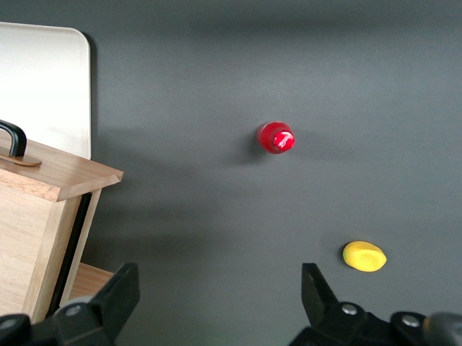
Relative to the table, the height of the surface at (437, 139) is 0.0 cm.
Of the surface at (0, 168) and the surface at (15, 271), the surface at (15, 271) is lower.
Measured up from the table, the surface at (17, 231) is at 24.8 cm.
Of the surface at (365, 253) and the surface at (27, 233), the surface at (365, 253) is lower.
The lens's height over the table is 55.6 cm.
